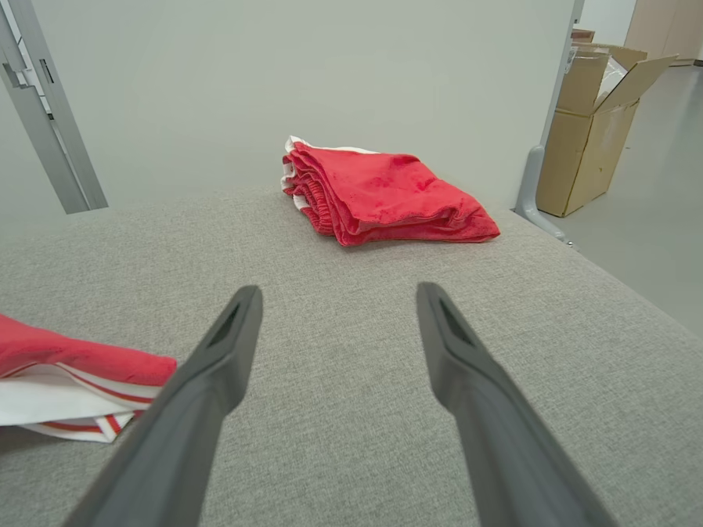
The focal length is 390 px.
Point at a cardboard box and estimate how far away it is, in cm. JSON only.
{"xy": [594, 114], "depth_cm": 94.3}
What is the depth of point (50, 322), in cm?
26.5
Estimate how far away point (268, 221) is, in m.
0.38
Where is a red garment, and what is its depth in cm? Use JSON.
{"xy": [372, 196], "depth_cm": 33.2}
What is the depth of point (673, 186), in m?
1.35
